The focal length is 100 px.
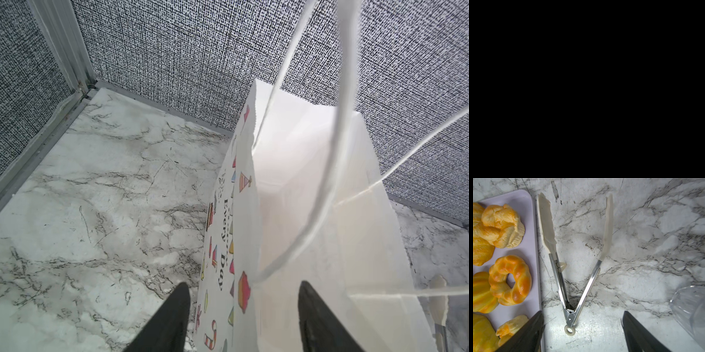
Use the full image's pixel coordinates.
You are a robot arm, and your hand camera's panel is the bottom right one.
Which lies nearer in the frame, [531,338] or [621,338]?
[531,338]

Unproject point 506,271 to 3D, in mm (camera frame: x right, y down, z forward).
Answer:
(-185, 14, 209)

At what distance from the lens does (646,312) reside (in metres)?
0.185

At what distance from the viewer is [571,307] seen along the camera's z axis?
0.196m

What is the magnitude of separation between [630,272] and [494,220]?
0.935ft

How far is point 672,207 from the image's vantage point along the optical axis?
173mm

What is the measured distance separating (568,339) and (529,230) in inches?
9.52

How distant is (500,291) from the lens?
208mm

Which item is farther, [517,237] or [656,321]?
[517,237]

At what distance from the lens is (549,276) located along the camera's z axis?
0.215 meters

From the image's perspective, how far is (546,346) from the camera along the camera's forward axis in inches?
8.68

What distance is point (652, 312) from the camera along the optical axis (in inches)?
7.24

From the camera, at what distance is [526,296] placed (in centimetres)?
22.2

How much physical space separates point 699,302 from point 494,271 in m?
0.356

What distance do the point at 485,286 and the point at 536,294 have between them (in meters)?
0.118

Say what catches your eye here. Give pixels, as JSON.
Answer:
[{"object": "clear plastic cup", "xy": [701, 313]}]

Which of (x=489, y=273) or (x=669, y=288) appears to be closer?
(x=669, y=288)

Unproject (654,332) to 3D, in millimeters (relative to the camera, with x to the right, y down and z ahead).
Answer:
(116, 113, 185)
